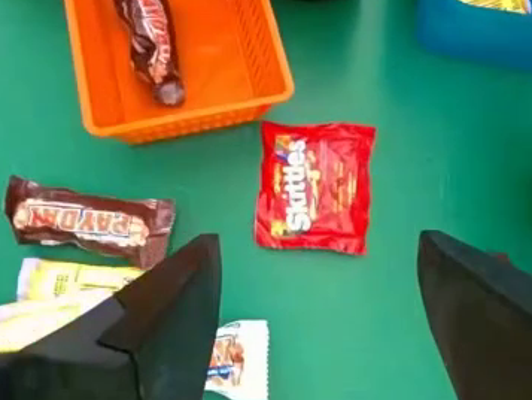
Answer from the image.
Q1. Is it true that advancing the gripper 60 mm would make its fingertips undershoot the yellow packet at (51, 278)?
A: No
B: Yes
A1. B

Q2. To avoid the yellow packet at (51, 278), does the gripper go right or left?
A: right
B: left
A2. A

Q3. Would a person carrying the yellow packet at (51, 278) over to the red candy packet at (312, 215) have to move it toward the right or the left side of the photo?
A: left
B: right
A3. B

